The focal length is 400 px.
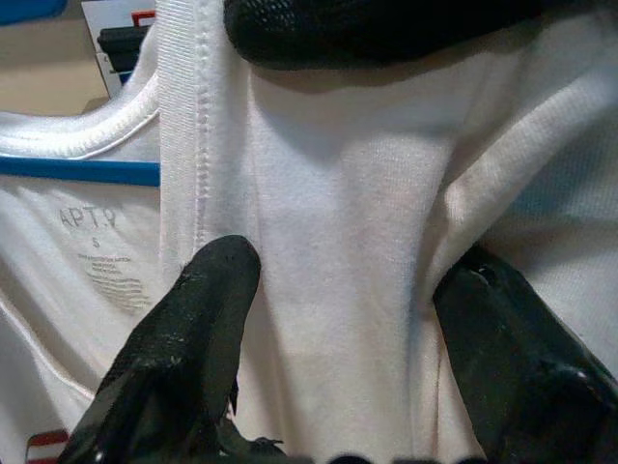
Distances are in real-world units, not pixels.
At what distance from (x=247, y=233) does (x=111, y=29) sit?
3.016 ft

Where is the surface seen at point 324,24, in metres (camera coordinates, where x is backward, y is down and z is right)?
(-0.063, -0.033, 0.002)

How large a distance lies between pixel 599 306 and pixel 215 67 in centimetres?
10.2

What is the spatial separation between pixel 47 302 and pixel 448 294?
0.806 feet

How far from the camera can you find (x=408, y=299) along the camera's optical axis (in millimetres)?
90

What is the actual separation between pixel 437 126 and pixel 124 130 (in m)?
0.103

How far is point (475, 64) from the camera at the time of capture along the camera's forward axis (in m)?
0.067

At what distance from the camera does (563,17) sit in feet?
0.197

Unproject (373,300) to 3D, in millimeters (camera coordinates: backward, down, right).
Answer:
(-99, 18, 15)

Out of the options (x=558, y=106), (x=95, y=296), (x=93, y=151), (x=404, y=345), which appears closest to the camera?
(x=558, y=106)

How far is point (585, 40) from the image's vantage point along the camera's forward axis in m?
0.061

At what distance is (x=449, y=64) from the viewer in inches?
2.65

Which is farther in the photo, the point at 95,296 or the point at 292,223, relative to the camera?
the point at 95,296

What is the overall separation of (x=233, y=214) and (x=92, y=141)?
7.6 centimetres

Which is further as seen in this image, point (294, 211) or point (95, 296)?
point (95, 296)

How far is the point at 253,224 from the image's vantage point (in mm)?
109

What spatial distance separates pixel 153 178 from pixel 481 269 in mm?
112

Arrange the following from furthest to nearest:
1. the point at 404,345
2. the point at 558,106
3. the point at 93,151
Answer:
the point at 93,151 > the point at 404,345 > the point at 558,106

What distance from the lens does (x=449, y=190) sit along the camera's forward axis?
3.14 inches

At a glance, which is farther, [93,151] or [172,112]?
[93,151]

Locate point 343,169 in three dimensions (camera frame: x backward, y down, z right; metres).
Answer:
(-0.090, -0.014, 0.007)

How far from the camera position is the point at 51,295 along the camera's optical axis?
0.757 ft

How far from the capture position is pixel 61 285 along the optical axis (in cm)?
22.1
